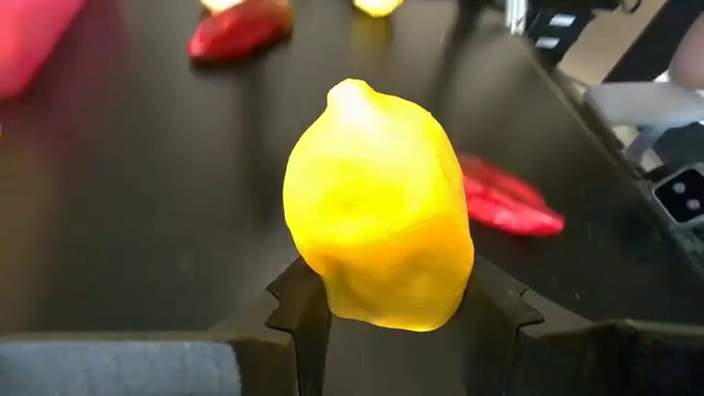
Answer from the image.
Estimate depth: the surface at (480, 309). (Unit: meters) Estimated at 0.075 m.
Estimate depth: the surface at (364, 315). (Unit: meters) Estimated at 0.090 m.
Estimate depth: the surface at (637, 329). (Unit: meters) Estimated at 0.039 m.
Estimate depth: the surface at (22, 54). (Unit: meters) Estimated at 0.271 m.
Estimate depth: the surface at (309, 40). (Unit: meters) Estimated at 0.396 m.
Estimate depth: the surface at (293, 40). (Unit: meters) Estimated at 0.390 m.
